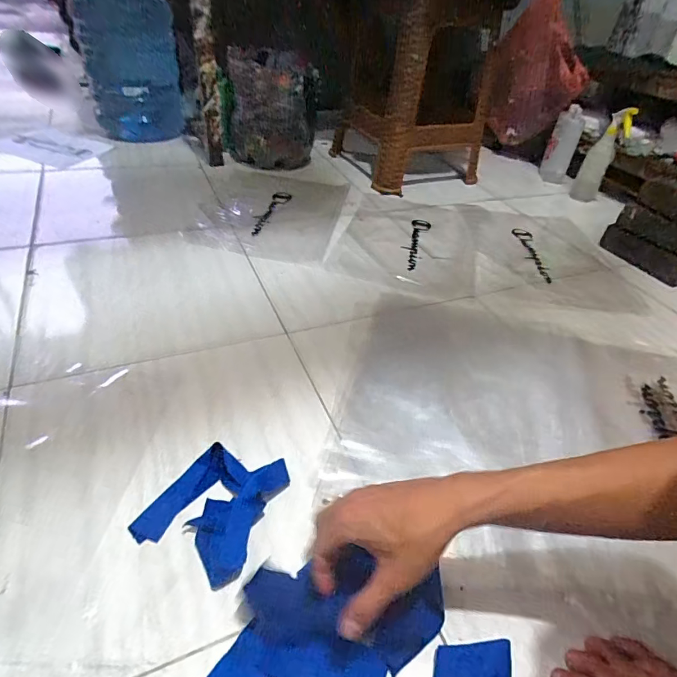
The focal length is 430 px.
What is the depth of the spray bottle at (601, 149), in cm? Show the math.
Edges: (628, 107), (577, 200)
Actual span ~ 29.5 cm
Span in pixels = sqrt((628 - 577)**2 + (200 - 107)**2) = 106 px
Distance from the camera = focal length * actual span / span in pixels = 430 * 29.5 / 106 = 119.7 cm
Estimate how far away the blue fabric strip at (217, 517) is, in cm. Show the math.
Edges: (285, 462), (209, 585)
Actual span ~ 16.2 cm
Span in pixels = sqrt((285 - 209)**2 + (585 - 462)**2) = 145 px
Distance from the camera = focal length * actual span / span in pixels = 430 * 16.2 / 145 = 48.0 cm
